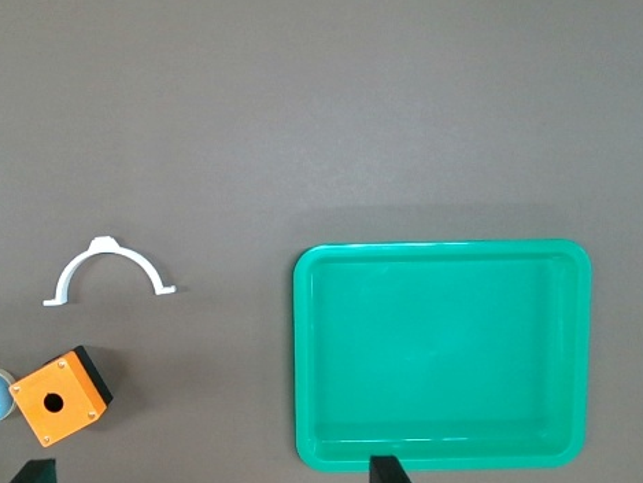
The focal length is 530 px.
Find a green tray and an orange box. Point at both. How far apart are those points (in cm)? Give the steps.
Green tray: pixel (442, 353), depth ≈ 62.2 cm
Orange box: pixel (63, 395), depth ≈ 56.9 cm
Difference across the image ≈ 42.8 cm
Depth difference = 62.2 - 56.9 = 5.3 cm
Total distance = √(difference across the image² + depth difference²) = √(42.8² + 5.3²) = 43.1 cm
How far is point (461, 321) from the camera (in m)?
0.62
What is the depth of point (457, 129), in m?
0.60
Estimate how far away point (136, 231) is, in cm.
61.4
